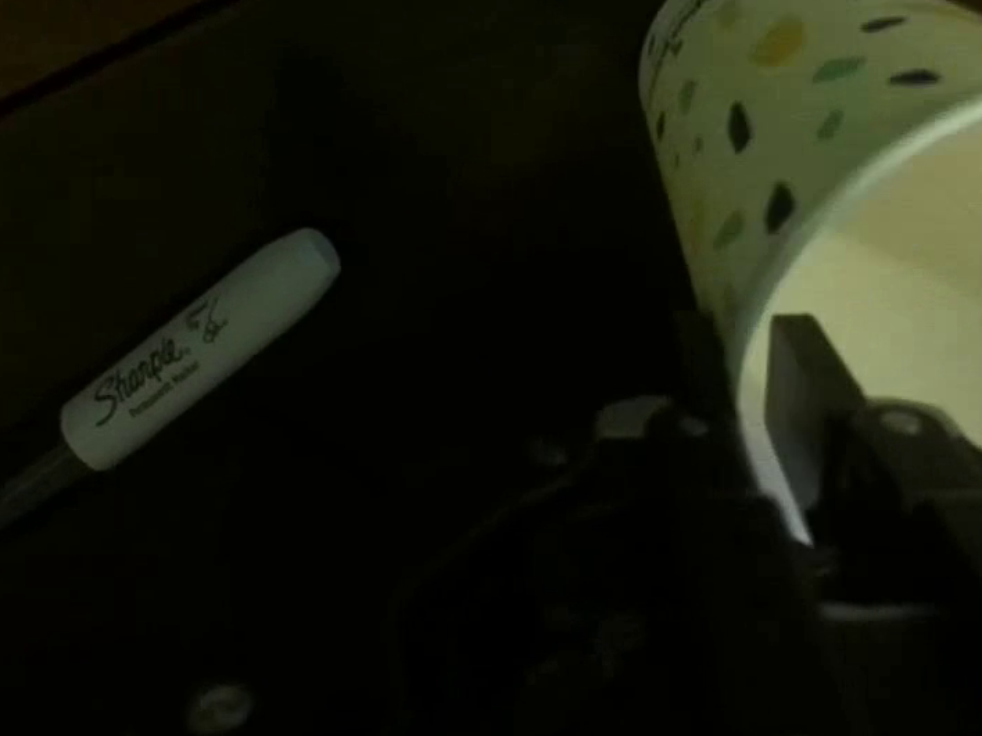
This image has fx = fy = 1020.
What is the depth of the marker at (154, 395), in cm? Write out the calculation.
Actual span: about 2.0 cm
Opposite edges: (124, 357), (173, 419)
Apparent span = sqrt((173 - 124)^2 + (419 - 357)^2) = 79 px
Distance = focal length * actual span / apparent span = 1020 * 2.0 / 79 = 25.8 cm
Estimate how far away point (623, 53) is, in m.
0.240
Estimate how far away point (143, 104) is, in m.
0.231
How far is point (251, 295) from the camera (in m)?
0.252
